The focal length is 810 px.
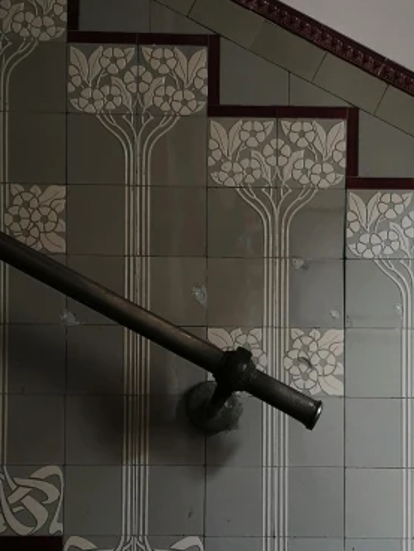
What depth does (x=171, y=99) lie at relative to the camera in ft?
5.76

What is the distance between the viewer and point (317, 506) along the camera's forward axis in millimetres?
1670

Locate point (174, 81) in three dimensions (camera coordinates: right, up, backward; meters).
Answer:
(-0.07, 0.41, -1.76)

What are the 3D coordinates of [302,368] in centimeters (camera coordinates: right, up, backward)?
(20, -20, -170)

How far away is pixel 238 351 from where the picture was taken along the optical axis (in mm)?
1470

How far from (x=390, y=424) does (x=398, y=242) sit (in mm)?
387

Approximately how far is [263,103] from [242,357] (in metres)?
0.59

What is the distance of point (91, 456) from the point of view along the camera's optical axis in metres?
1.66

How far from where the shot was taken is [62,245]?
172 centimetres

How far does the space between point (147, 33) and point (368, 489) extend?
1.07m

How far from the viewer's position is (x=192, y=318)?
1701mm

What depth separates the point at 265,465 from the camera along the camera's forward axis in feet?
5.50

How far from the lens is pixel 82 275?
162 centimetres

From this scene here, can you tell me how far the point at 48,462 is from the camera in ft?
5.45

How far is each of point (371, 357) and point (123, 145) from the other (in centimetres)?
69

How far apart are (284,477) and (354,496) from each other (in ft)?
0.51

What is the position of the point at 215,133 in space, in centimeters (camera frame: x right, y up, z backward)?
(2, 30, -175)

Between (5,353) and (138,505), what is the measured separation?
423 millimetres
